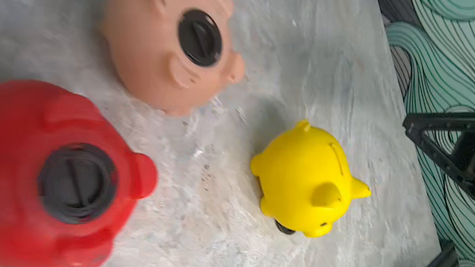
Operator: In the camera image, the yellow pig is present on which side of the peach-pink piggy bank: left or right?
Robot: right
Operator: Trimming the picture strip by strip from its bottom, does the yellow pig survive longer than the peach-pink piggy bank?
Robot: no
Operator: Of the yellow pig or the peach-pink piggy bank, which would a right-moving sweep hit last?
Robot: the yellow pig
